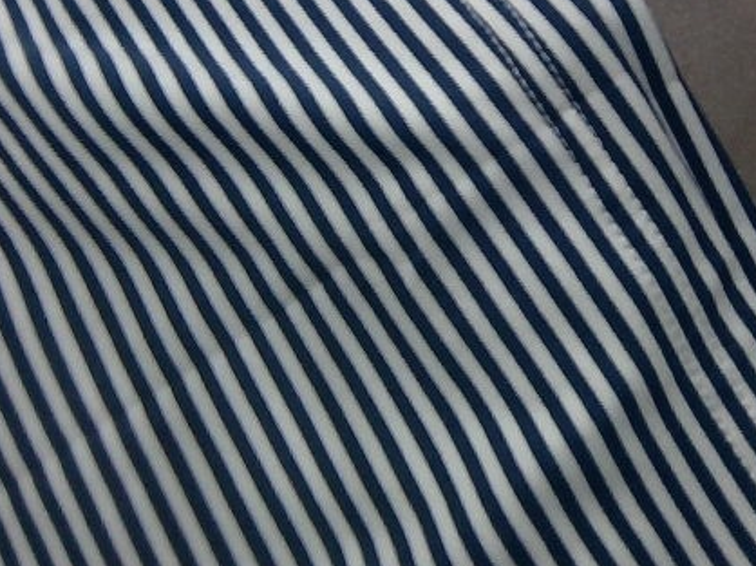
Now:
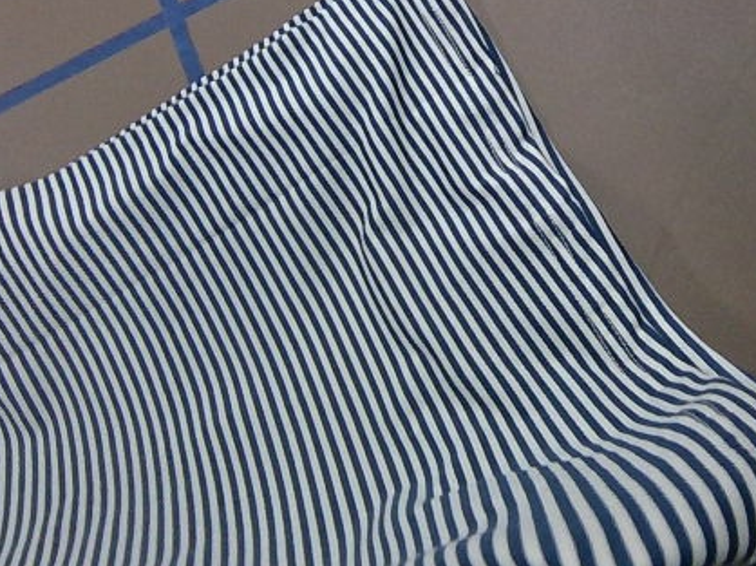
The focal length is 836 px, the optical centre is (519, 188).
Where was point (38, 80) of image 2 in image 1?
out of view
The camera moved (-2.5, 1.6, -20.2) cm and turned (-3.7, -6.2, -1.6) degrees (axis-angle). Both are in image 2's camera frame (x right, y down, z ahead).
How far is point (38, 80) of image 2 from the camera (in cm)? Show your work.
Match in image 1: out of view, so can't triangulate
Estimated depth ≈ 43.8 cm
